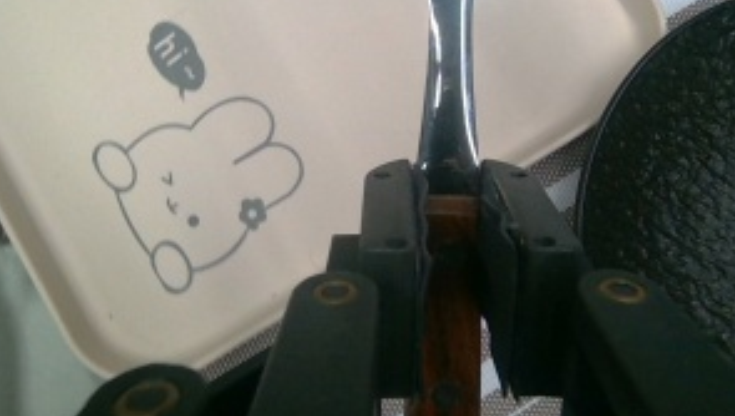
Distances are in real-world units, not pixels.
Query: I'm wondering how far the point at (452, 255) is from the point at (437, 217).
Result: 0.7 cm
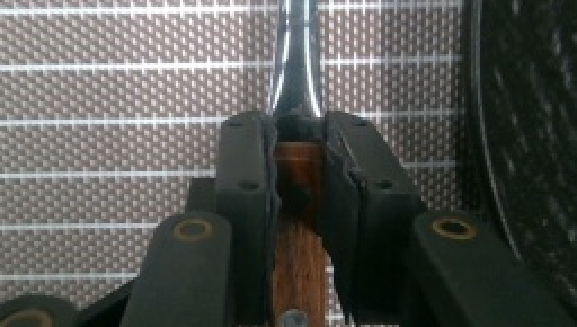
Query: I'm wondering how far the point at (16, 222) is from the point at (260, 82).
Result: 6.8 cm
